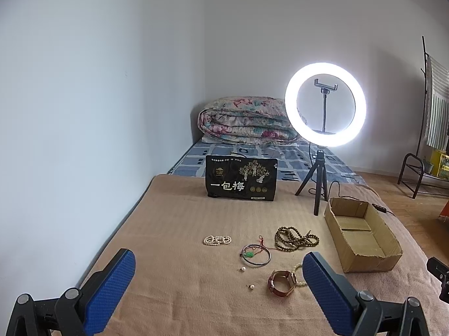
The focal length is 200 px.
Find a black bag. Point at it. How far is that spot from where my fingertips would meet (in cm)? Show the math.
Where the fingertips would meet: pixel (216, 247), depth ≈ 13.1 cm
Black bag: pixel (240, 177), depth ≈ 66.1 cm
Ahead = object depth - fingertip depth = 66.1 - 13.1 = 53.0 cm
Right of the fingertips ≈ 7.9 cm
Down from the fingertips ≈ -9.0 cm
Total distance = sqrt(ahead^2 + right^2 + down^2) = sqrt(53.0^2 + 7.9^2 + (-9.0)^2) = 54.3 cm
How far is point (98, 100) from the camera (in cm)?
40.6
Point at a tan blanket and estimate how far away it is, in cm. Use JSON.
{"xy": [187, 320], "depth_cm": 31.4}
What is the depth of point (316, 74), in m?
0.444
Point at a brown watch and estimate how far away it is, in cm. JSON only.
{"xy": [282, 273], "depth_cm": 39.1}
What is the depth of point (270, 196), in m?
0.664
